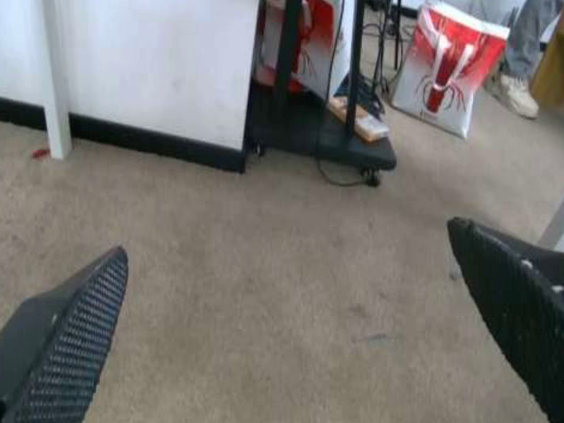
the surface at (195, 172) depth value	93.8 cm
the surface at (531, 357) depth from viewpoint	8.7 cm
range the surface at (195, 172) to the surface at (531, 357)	89.5 cm
